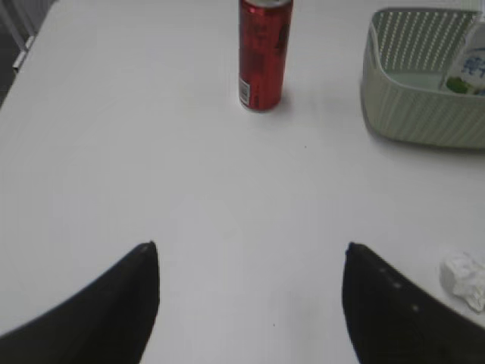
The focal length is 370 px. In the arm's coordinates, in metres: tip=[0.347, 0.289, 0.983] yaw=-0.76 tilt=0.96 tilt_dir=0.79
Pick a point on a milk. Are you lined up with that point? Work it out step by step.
Milk: at (467, 68)
Going straight down, the gripper lands: below the picture
Gap right in the picture ≈ 0.268 m
Gap up in the picture ≈ 0.315 m
Picture right, in the arm's axes = (cos(yaw), sin(yaw)) = (cos(-0.76), sin(-0.76)) = (0.725, -0.689)
Picture up, in the arm's axes = (-sin(yaw), cos(yaw)) = (0.689, 0.725)
Move = gap right × picture right + gap up × picture up = 0.268 × (0.725, -0.689) + 0.315 × (0.689, 0.725) = (0.411, 0.044) m
New position = tip + move = (0.347, 0.289) + (0.411, 0.044) = (0.758, 0.333) m
Distance to move = √(0.411² + 0.044²) = 0.413 m
Lined up (within 0.02 m)? 0.413 ≥ 0.02, so no
